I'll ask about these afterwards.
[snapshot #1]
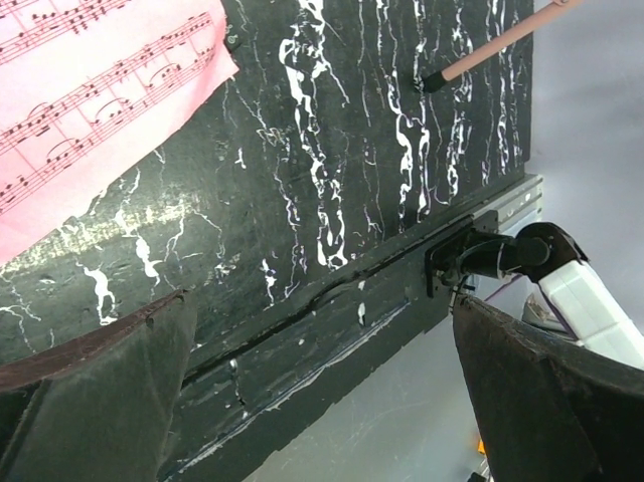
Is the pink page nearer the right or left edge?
left
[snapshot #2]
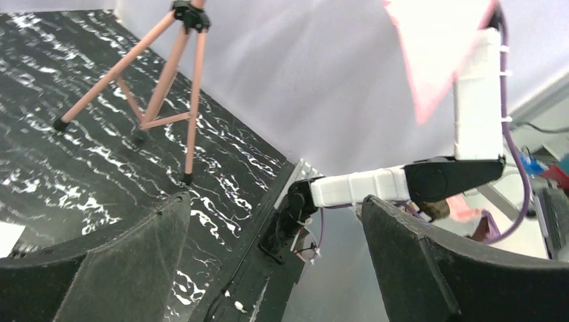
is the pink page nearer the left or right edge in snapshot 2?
right
